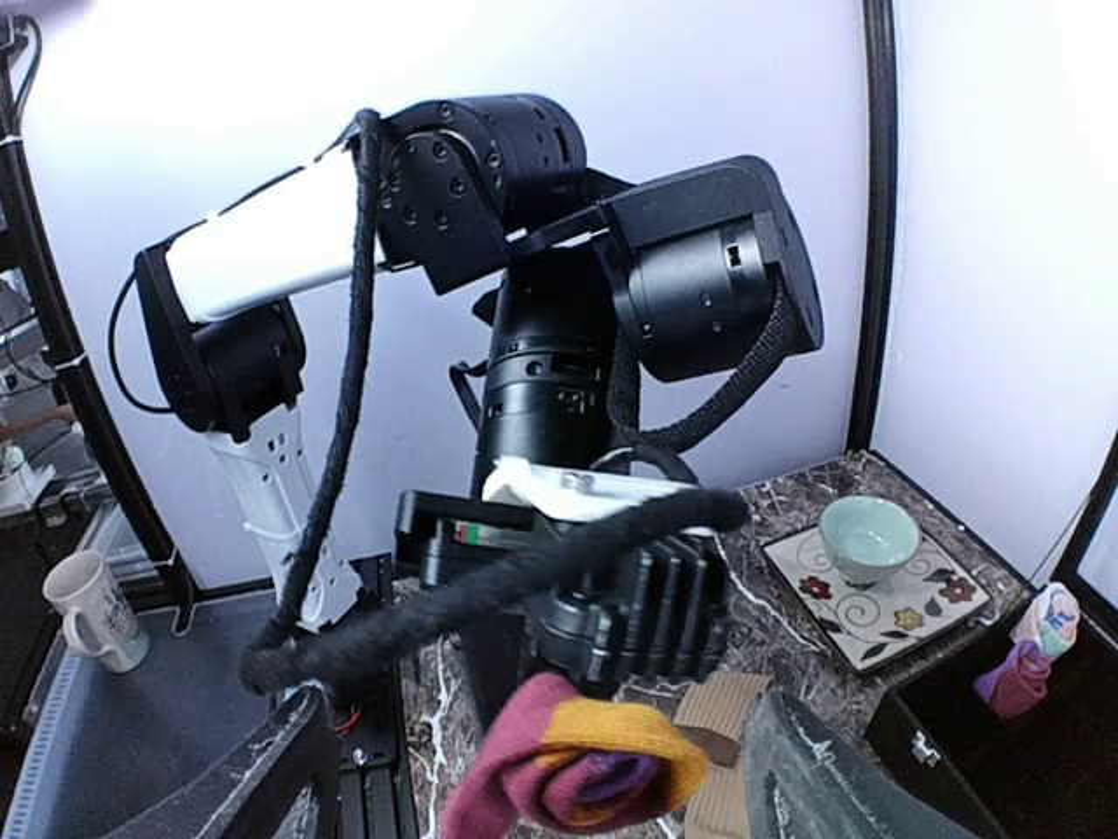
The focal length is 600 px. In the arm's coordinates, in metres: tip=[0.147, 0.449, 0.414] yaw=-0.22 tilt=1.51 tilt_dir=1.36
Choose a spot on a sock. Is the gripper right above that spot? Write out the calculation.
Sock: pixel (577, 764)
Going straight down, the gripper lands: below the picture
Offset right in the picture ≈ 0.003 m
Offset up in the picture ≈ 0.015 m
Picture right, in the arm's axes = (cos(yaw), sin(yaw)) = (cos(-0.22), sin(-0.22)) = (0.976, -0.218)
Picture up, in the arm's axes = (-sin(yaw), cos(yaw)) = (0.218, 0.976)
Move = offset right × picture right + offset up × picture up = 0.003 × (0.976, -0.218) + 0.015 × (0.218, 0.976) = (0.006, 0.014) m
Goal = tip + move = (0.147, 0.449) + (0.006, 0.014) = (0.153, 0.463) m
Distance to move = √(0.006² + 0.014²) = 0.015 m
Lined up (within 0.02 m)? 0.015 < 0.02, so yes
